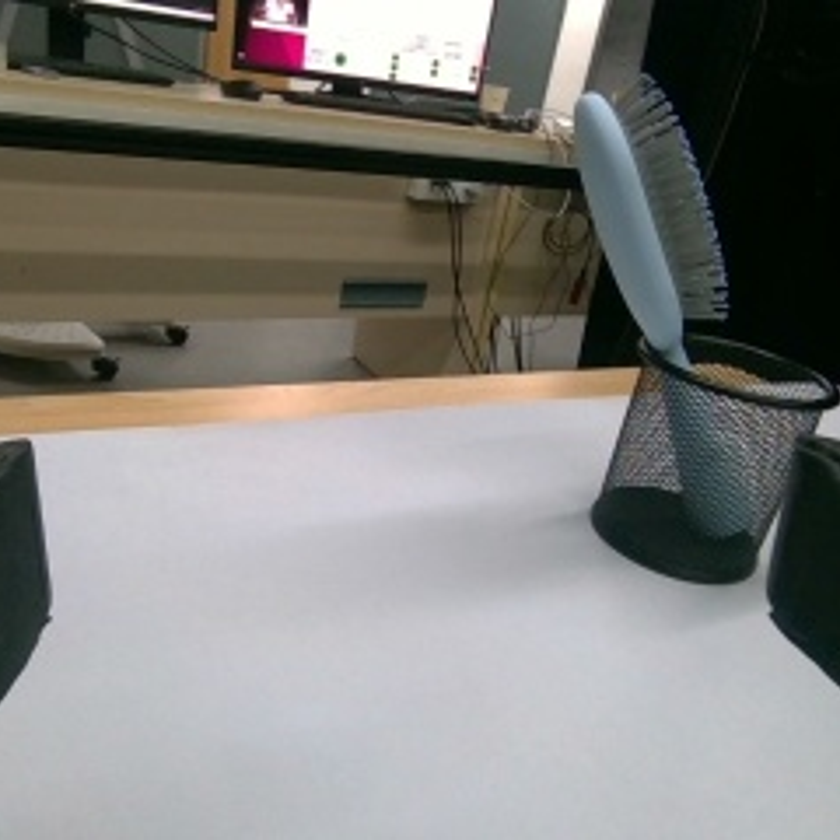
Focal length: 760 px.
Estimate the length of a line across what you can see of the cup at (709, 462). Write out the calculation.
True size ≈ 12.3 cm
Endpoints: (671, 576), (748, 347)
Size in the image = √((748 - 671)² + (576 - 347)²) = 242 px
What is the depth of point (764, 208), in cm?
149.1
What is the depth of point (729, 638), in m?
0.325
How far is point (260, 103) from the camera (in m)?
1.496
